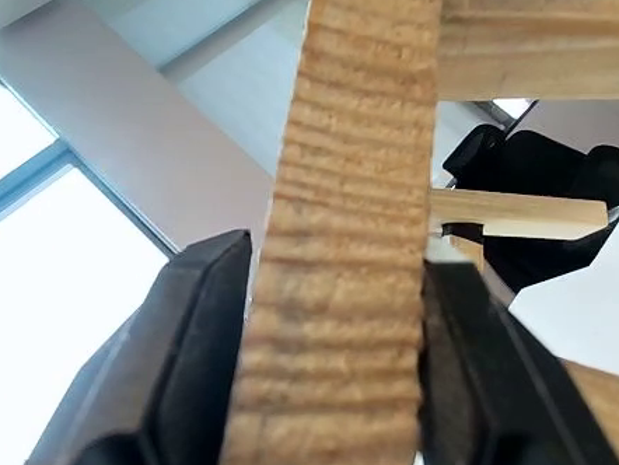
[INFO] farther item, point (x=265, y=335) vs the leg at (x=594, y=37): leg at (x=594, y=37)
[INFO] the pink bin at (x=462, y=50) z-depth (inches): No pink bin in view
